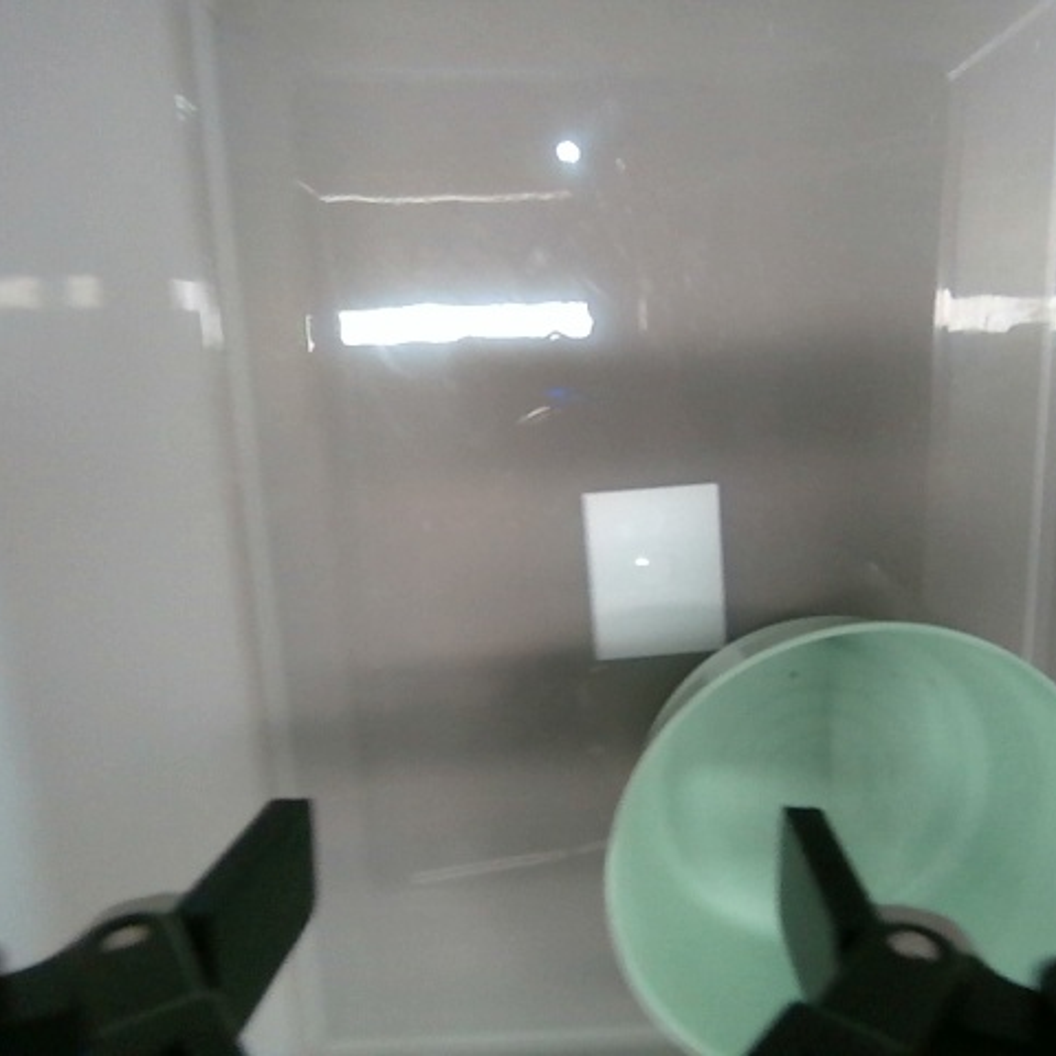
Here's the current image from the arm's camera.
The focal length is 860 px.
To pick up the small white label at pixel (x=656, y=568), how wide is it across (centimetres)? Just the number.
3.6

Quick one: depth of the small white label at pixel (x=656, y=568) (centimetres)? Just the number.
23.1

